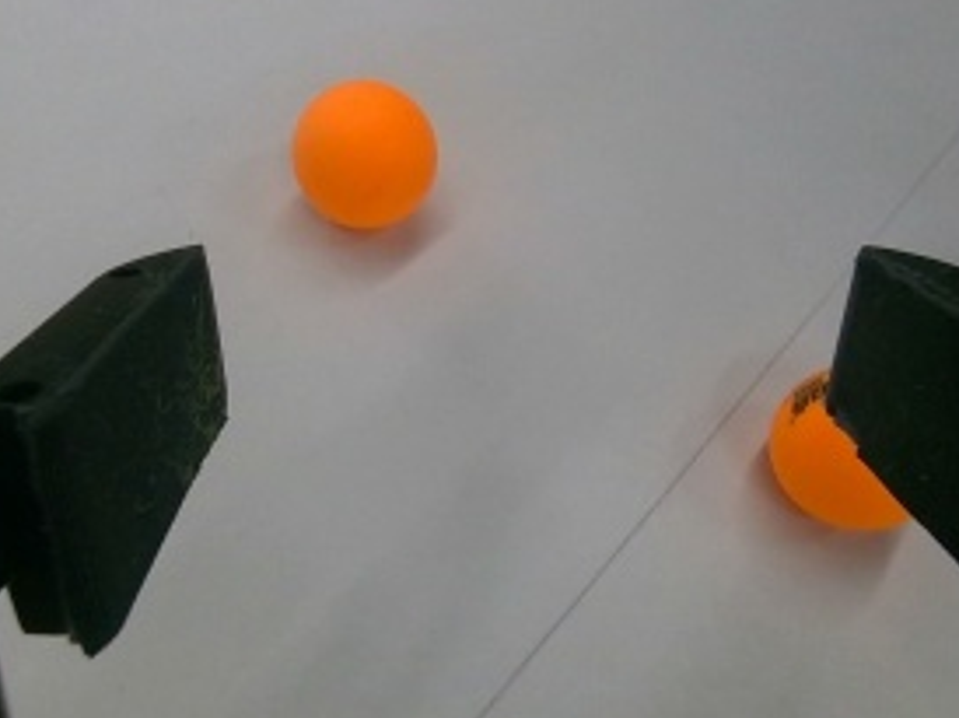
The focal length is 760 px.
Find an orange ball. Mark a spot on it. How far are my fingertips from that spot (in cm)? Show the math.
Where the fingertips would meet: at (512, 321), depth ≈ 10.8 cm
Orange ball: at (362, 134), depth ≈ 19.6 cm
Forward = object depth − fingertip depth = 19.6 − 10.8 = 8.8 cm
Right of the fingertips ≈ -3.5 cm
Down from the fingertips ≈ -5.2 cm
Total distance = √(forward² + right² + down²) = √(8.8² + (-3.5)² + (-5.2)²) = 10.8 cm
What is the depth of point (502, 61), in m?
0.28
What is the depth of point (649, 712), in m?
0.16
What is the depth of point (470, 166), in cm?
24.3
